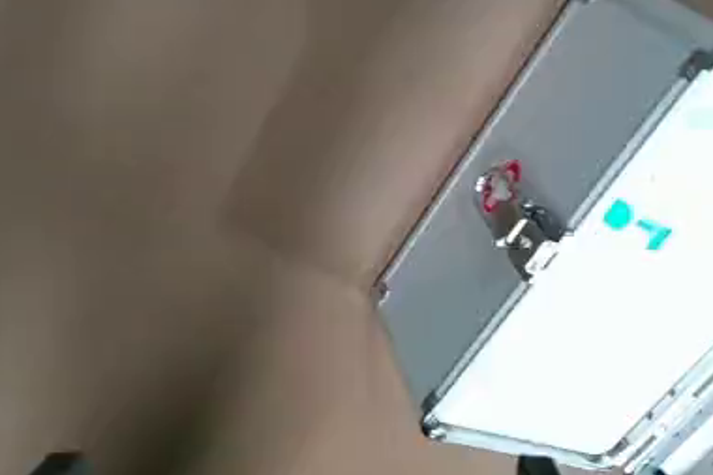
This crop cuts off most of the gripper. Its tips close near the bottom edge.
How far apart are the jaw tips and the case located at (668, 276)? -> 11.4 in
